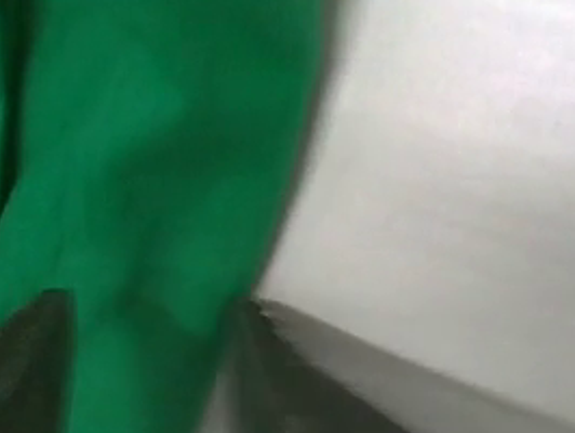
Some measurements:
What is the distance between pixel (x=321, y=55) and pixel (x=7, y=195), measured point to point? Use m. about 0.08m
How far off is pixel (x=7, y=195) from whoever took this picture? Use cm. about 18cm
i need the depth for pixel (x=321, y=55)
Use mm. about 136mm
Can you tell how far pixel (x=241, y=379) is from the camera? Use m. about 0.13m
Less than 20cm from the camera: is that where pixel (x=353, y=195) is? yes
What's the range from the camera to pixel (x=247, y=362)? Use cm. about 12cm
